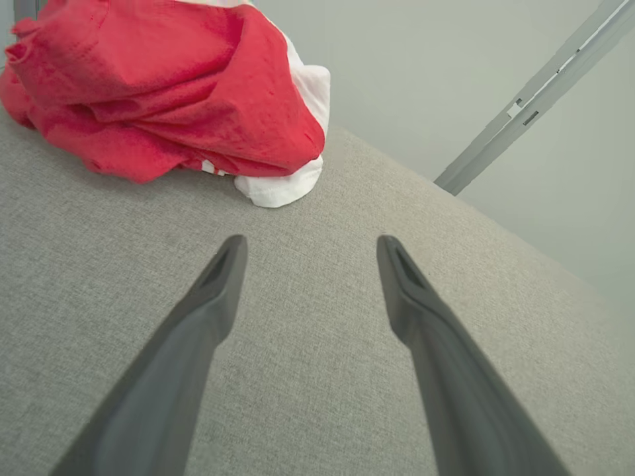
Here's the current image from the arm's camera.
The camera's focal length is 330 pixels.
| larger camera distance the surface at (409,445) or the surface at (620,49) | The surface at (620,49) |
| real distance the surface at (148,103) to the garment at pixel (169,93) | 1.4 cm |
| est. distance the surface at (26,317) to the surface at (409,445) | 22.8 cm |
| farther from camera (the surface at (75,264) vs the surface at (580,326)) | The surface at (580,326) |
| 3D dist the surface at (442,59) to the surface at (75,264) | 72.3 cm |
